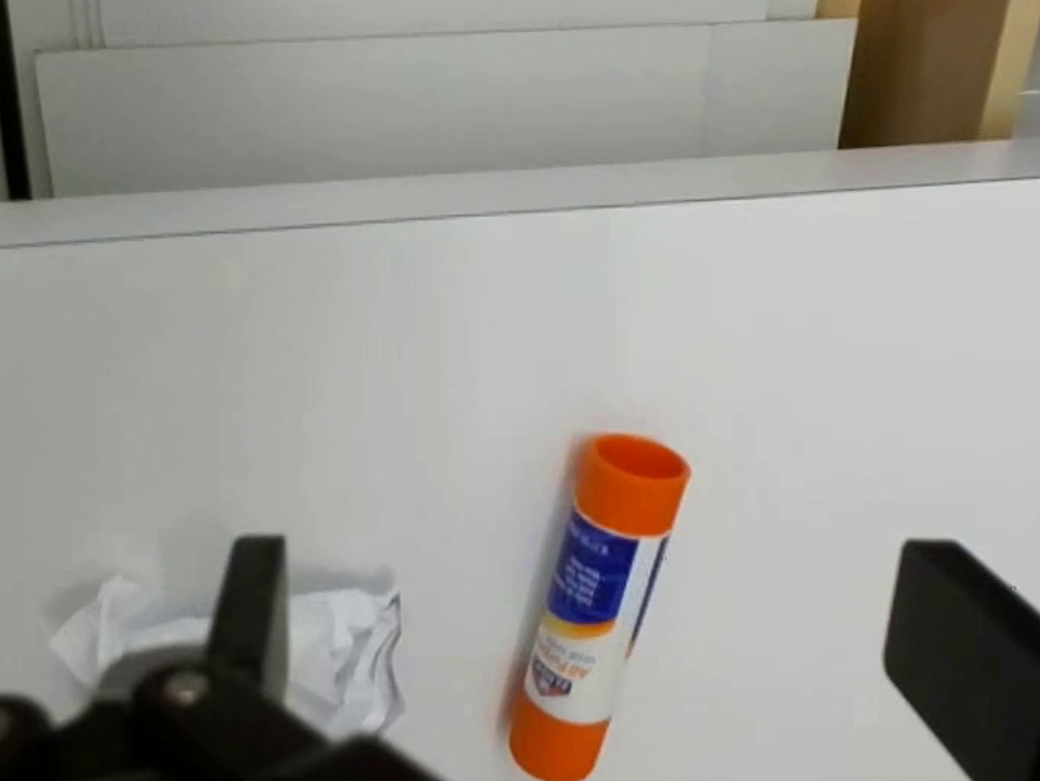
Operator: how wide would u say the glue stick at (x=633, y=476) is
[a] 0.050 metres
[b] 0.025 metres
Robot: b
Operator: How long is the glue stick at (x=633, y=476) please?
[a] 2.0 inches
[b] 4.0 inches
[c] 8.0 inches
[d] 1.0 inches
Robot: b
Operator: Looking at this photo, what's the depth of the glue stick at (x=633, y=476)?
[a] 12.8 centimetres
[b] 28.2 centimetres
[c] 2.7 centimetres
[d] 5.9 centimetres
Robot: b
